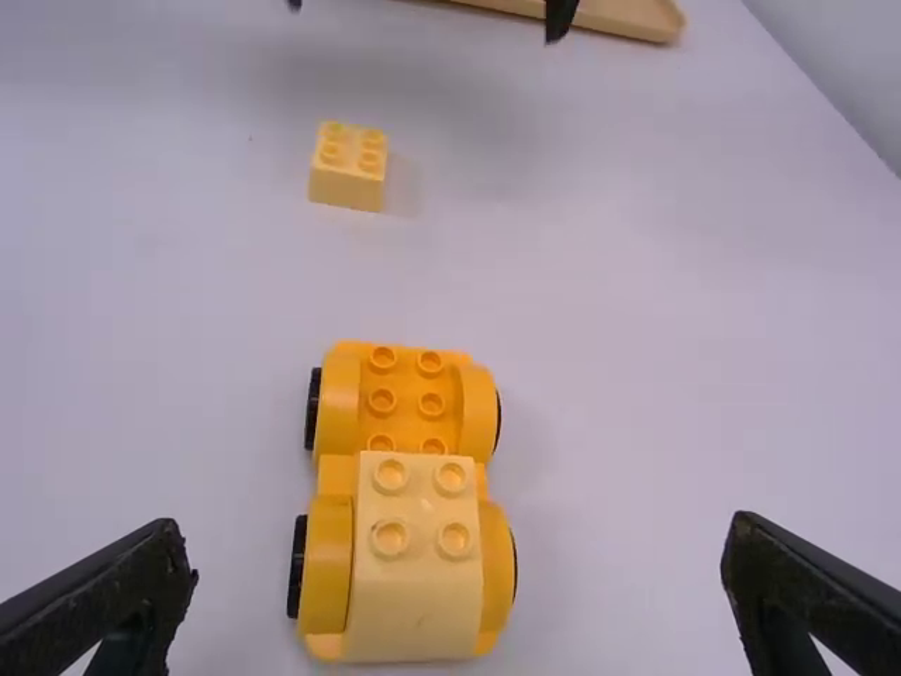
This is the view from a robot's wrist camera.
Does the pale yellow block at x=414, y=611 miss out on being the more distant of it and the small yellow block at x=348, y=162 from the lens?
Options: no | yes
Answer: yes
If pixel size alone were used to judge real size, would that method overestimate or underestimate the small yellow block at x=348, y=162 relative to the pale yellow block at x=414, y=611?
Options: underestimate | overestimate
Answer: underestimate
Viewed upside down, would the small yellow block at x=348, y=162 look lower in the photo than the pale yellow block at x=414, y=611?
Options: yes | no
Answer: yes
